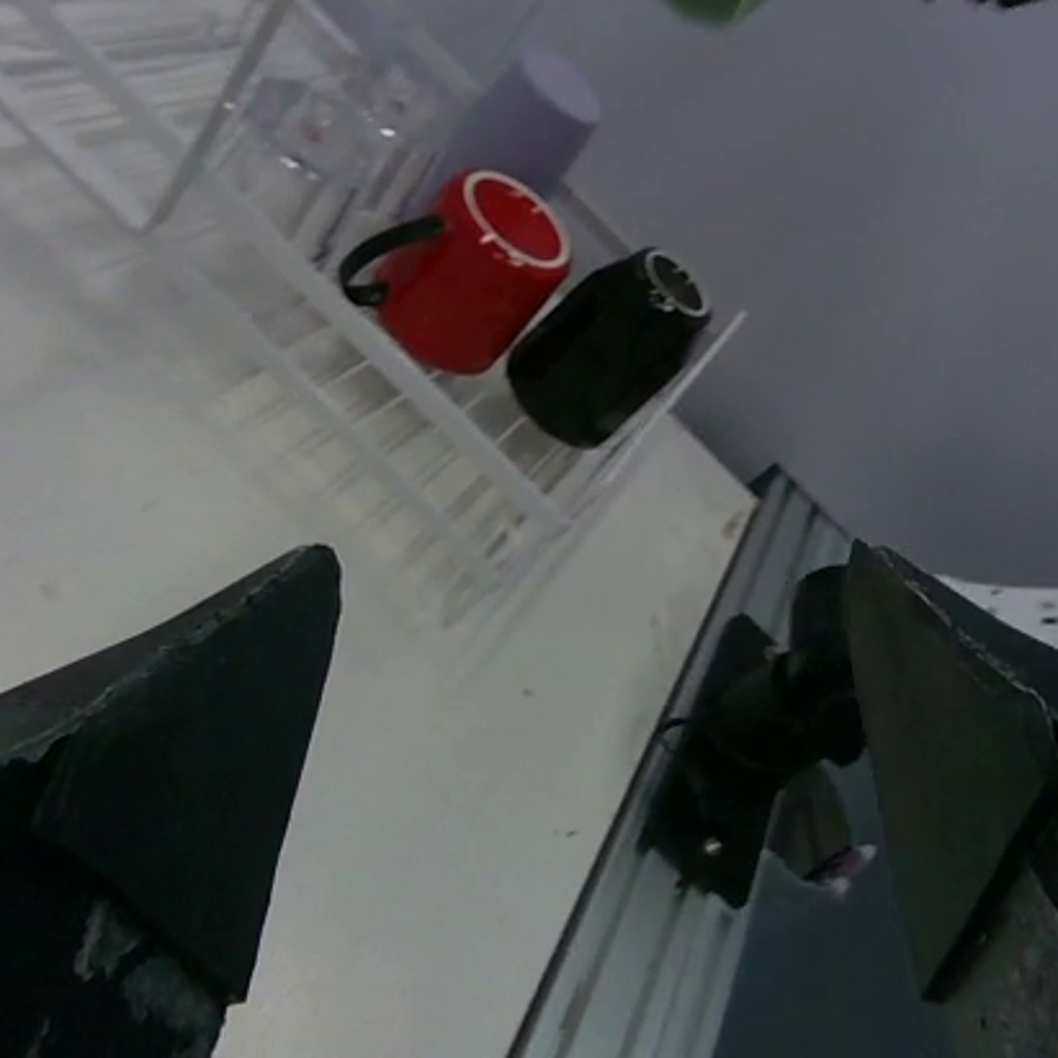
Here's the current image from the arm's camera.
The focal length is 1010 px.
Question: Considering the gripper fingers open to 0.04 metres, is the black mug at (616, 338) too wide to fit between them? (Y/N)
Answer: Y

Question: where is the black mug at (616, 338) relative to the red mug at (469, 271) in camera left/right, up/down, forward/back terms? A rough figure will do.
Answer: 0.08 metres right, then 0.03 metres down, then 0.03 metres forward

